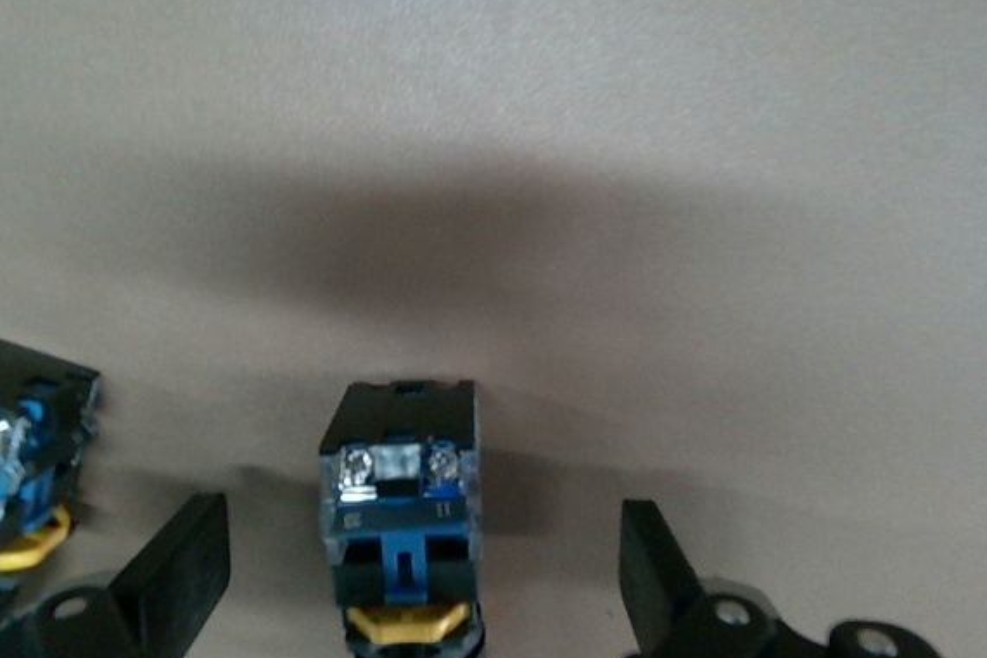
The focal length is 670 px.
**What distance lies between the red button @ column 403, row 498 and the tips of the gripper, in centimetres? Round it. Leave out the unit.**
4

